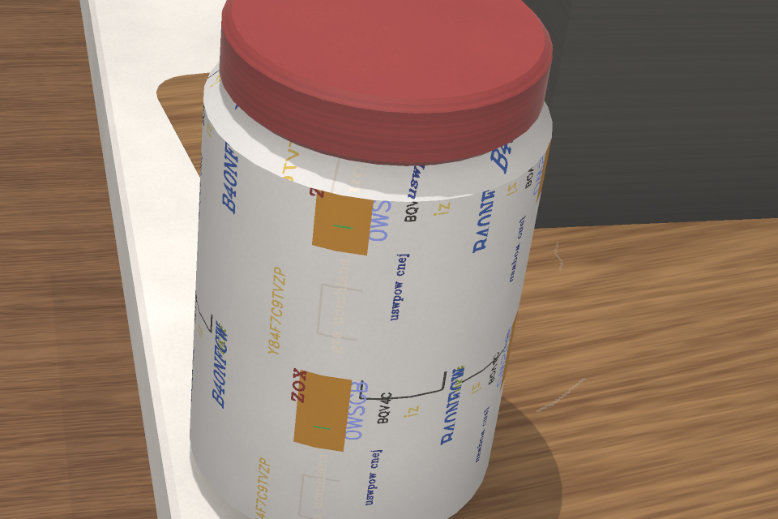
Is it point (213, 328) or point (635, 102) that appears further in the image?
point (635, 102)

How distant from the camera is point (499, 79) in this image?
30.0cm

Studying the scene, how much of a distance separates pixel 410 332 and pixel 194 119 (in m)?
0.211

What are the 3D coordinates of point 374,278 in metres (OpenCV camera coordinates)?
(-0.003, 0.004, 0.308)

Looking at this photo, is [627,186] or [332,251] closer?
[332,251]

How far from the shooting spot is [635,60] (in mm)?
447

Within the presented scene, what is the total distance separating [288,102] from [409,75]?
0.024m

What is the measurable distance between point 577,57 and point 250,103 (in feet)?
0.539

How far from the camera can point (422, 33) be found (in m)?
0.312

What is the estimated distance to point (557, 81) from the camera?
0.446 meters

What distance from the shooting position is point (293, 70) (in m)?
0.294

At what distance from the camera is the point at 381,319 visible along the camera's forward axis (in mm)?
314

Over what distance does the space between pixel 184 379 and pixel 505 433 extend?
84mm

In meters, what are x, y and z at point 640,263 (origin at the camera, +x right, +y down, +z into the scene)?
(0.076, 0.001, 0.467)

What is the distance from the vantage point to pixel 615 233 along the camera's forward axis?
0.479m

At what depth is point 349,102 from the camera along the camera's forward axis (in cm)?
28.9

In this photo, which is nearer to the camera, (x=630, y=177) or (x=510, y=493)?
(x=510, y=493)
